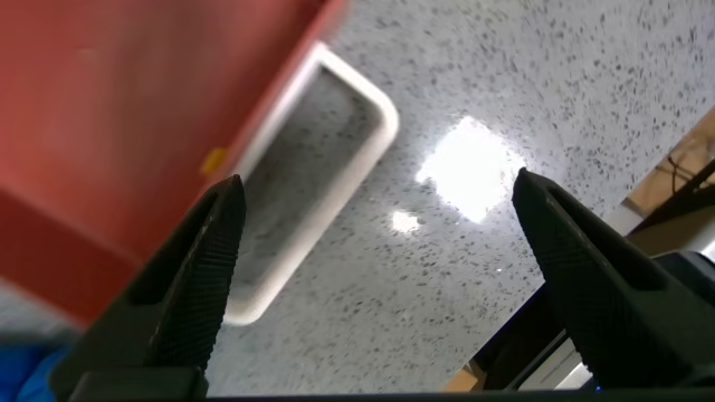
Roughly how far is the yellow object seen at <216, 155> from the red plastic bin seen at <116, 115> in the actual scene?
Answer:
around 0.06 metres
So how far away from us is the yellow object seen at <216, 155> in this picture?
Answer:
around 0.21 metres
